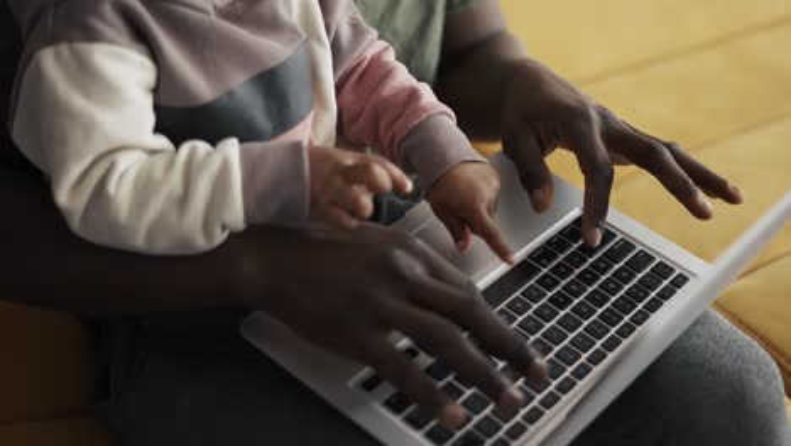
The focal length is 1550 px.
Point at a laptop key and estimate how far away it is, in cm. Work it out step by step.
Position in the image: (509, 282)
Edge pixels: (487, 301), (533, 264)
Span in the image = √((533 − 487)² + (301 − 264)²) = 59 px
Physical span ≈ 4.4 cm
Distance = focal length × physical span ÷ span in the image = 1550 × 4.4 ÷ 59 = 115.6 cm
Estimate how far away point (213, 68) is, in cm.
107.7
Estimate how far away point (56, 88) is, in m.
1.000
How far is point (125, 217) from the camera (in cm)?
100.5
